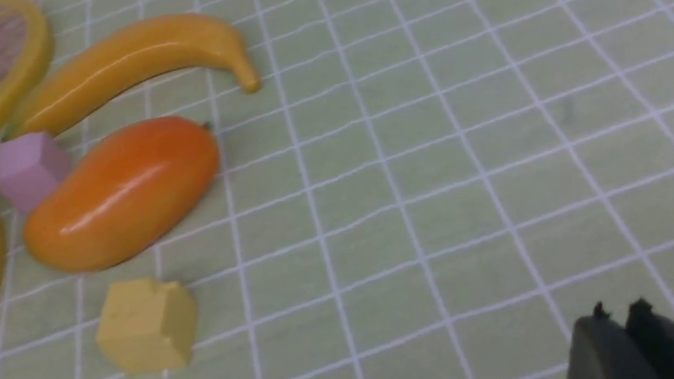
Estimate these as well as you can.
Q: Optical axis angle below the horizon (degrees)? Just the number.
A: 47
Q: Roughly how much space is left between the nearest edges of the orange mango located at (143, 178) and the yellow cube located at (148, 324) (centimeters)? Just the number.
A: 4.1
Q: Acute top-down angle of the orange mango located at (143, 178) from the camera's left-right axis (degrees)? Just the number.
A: 39
